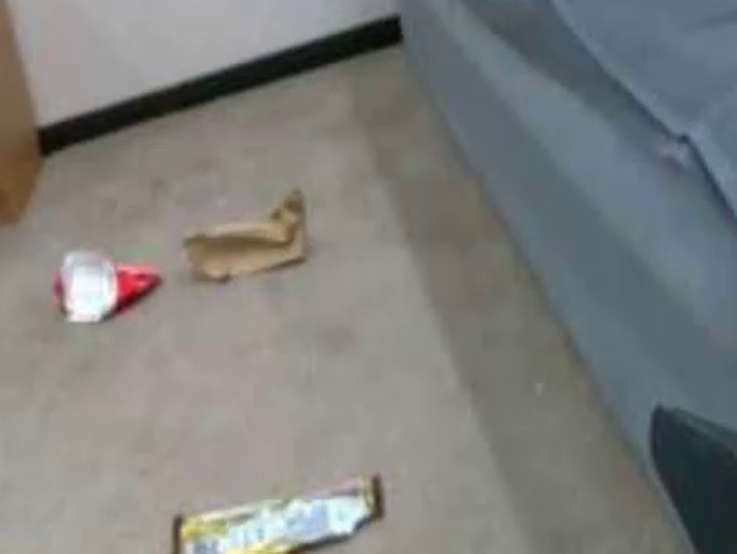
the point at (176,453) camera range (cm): 98.5
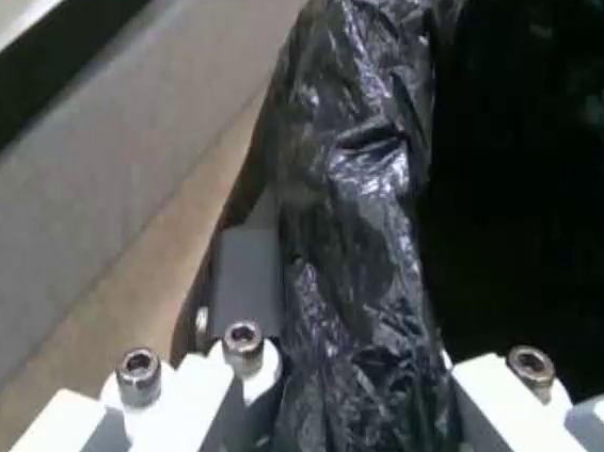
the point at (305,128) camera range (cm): 11.4
